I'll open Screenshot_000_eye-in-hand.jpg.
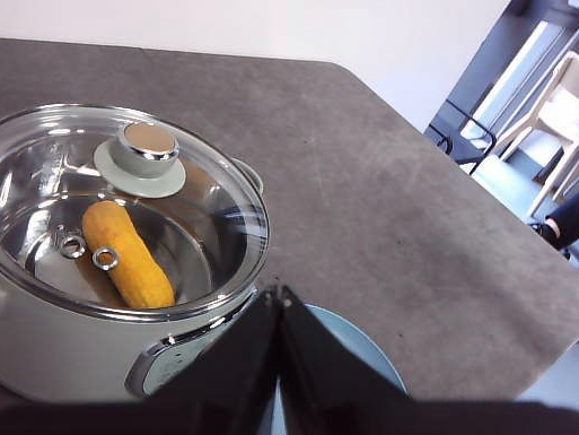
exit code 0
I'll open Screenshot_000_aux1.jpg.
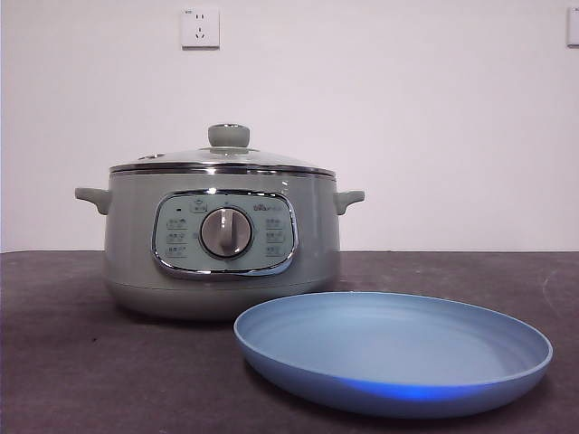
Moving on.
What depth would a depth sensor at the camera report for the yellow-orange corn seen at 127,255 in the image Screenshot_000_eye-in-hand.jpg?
16.9 inches
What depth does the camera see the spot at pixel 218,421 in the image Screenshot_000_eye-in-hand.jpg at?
2.6 inches
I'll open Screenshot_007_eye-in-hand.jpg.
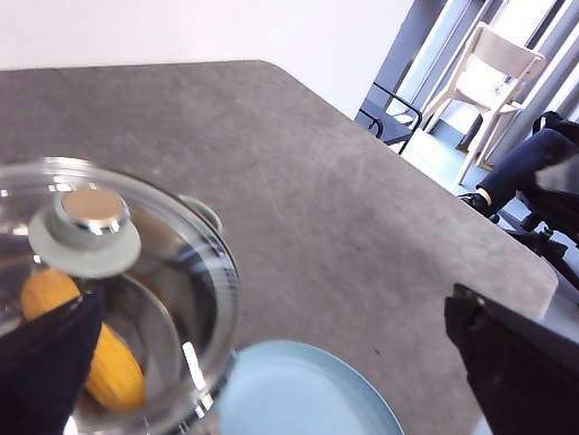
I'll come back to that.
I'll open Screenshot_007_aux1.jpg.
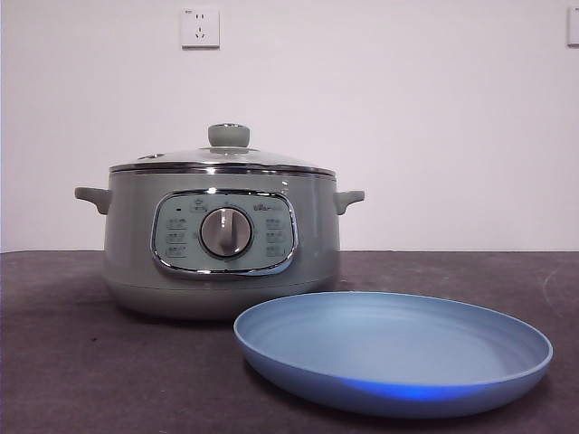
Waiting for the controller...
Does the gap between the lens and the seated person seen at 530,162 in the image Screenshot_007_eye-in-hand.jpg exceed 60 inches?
yep
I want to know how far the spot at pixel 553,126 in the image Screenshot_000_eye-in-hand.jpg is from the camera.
112.7 inches
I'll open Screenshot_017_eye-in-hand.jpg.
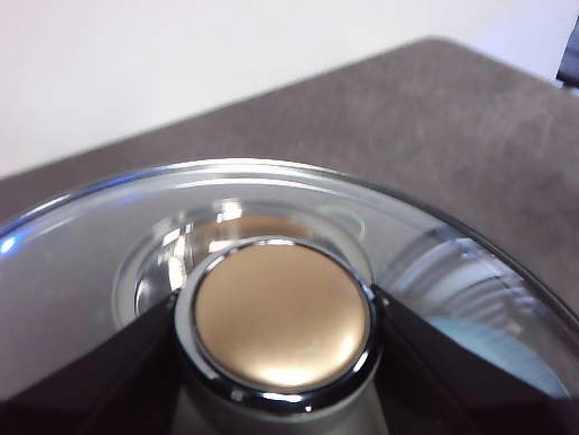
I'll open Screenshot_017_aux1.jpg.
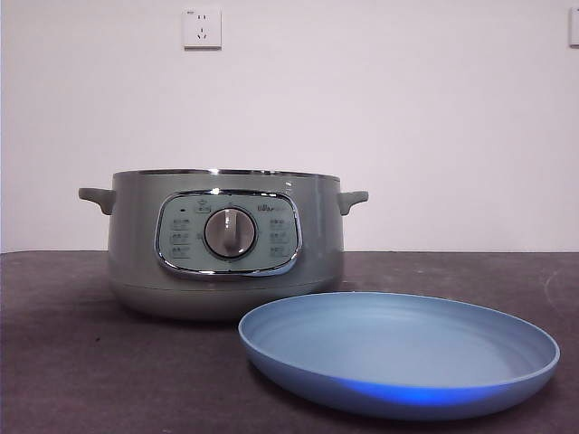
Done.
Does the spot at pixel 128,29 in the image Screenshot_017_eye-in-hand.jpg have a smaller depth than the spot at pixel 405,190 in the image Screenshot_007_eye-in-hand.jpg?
yep
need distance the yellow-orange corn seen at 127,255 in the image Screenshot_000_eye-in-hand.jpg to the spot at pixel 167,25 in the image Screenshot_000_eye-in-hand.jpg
23.6 inches
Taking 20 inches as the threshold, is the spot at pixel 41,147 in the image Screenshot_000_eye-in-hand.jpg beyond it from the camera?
nope
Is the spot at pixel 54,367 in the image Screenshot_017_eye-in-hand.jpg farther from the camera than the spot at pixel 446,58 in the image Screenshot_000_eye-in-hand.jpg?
nope
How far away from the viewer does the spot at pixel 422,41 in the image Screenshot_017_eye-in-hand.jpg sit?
46.1 inches
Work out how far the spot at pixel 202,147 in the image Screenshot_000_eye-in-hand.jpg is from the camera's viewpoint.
19.6 inches
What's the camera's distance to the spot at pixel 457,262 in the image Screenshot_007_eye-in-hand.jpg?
32.6 inches
